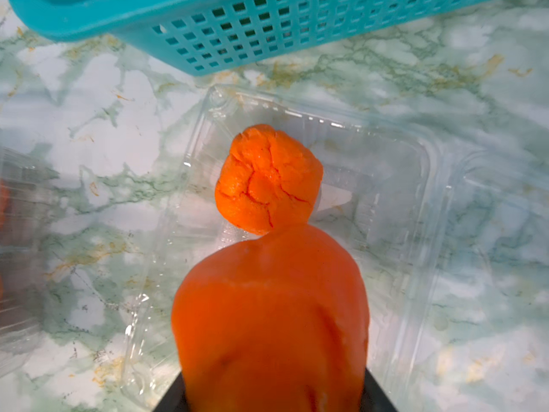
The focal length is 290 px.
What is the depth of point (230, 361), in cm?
7.2
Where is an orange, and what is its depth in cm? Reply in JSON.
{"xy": [270, 310], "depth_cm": 7.1}
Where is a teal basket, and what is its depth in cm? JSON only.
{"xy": [216, 15], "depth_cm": 14.7}
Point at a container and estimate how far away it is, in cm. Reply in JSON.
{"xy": [475, 237], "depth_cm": 18.5}
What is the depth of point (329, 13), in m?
0.168
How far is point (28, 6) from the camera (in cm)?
12.4
